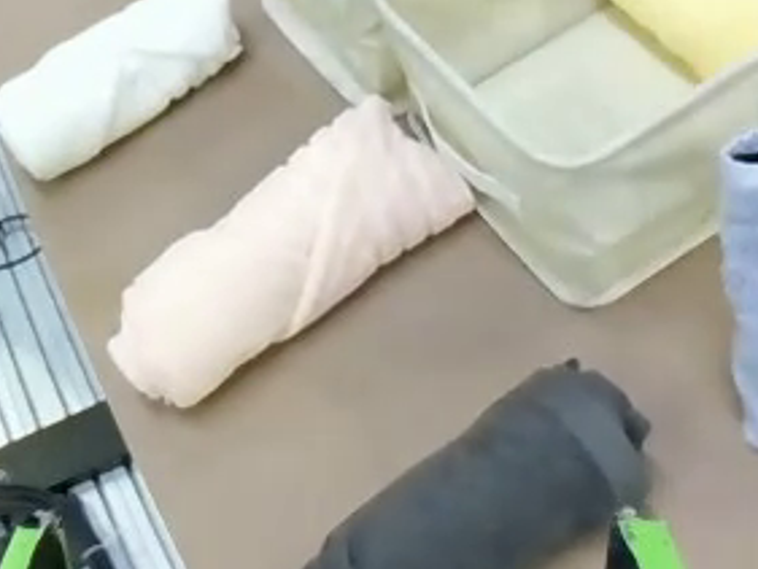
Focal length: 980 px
1. Seen from in front of a backlit sign showing this photo, does the dark grey roll at pixel (x=543, y=470) appear to the left or right of the pink roll at pixel (x=362, y=192)?
(A) left (B) right
(B) right
2. Would denying that the pink roll at pixel (x=362, y=192) is to the right of the dark grey roll at pixel (x=543, y=470) be a mistake?
(A) yes (B) no
(B) no
3. Suppose the planner flips the frame vertically. Which side, left or right, holds the white towel at pixel (x=152, y=52)?
(A) left (B) right
(A) left
